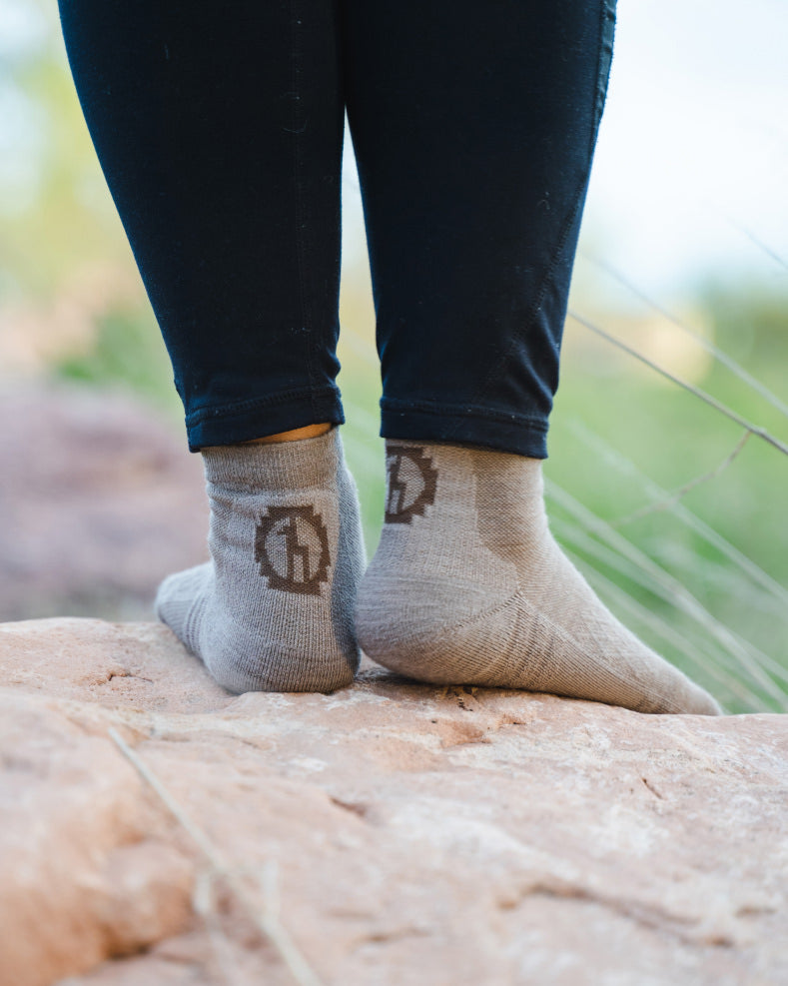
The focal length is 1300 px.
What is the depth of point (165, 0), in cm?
62.3
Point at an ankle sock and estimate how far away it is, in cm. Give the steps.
Pixel: (497, 590)
Edge pixels: (387, 503), (716, 713)
Size in the image = sqrt((716 - 387)^2 + (713 - 503)^2) = 390 px
True size: about 21.8 cm
Distance from the camera = focal length * true size / size in the image = 1300 * 21.8 / 390 = 72.7 cm
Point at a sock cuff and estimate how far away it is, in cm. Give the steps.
Pixel: (479, 467)
Edge pixels: (386, 441), (543, 483)
Size in the image = sqrt((543 - 386)^2 + (483 - 441)^2) = 163 px
True size: about 9.0 cm
Distance from the camera = focal length * true size / size in the image = 1300 * 9.0 / 163 = 71.8 cm
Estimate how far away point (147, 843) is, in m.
0.500
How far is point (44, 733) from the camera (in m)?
0.534
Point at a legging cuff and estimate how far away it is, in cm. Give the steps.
Pixel: (464, 428)
Edge pixels: (383, 416), (546, 438)
Size in the image = sqrt((546 - 383)^2 + (438 - 416)^2) = 164 px
True size: about 8.9 cm
Distance from the camera = focal length * true size / size in the image = 1300 * 8.9 / 164 = 70.5 cm
